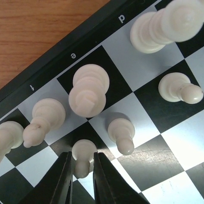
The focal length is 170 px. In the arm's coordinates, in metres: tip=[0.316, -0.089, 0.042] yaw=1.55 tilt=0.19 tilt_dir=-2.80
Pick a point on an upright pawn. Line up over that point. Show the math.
Upright pawn: pixel (83, 149)
Going straight down, the gripper lands at: (83, 162)
Error right in the picture ≈ 0.000 m
Error up in the picture ≈ 0.006 m
Picture right, in the arm's axes = (cos(yaw), sin(yaw)) = (cos(1.55), sin(1.55)) = (0.021, 1.000)
Picture up, in the arm's axes = (-sin(yaw), cos(yaw)) = (-1.000, 0.021)
Move = error right * picture right + error up * picture up = 0.000 * (0.021, 1.000) + 0.006 * (-1.000, 0.021) = (-0.006, 0.000) m
Target = tip + move = (0.316, -0.089) + (-0.006, 0.000) = (0.310, -0.089) m
Distance to move = sqrt((-0.006)^2 + 0.000^2) = 0.006 m
Lined up before the move (within 0.02 m)? 0.006 < 0.02, so yes
